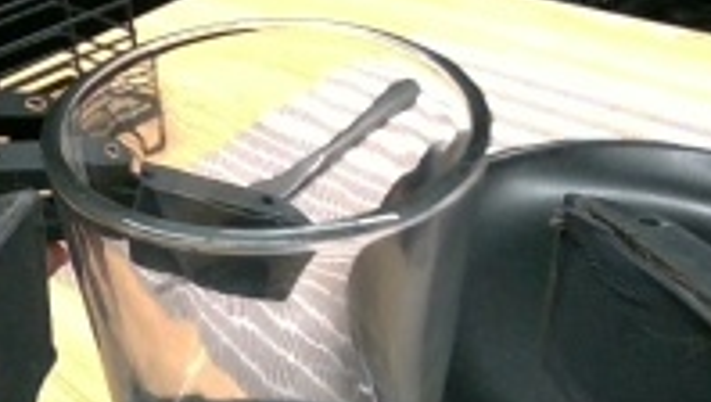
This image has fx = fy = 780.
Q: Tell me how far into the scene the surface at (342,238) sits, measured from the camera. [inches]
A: 3.2 inches
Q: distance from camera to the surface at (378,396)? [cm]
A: 9.9 centimeters
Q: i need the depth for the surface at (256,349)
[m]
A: 0.089 meters
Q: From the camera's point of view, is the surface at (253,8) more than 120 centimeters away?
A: No
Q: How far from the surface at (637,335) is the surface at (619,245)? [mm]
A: 12 millimeters
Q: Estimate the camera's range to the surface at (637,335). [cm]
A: 10.4 centimeters
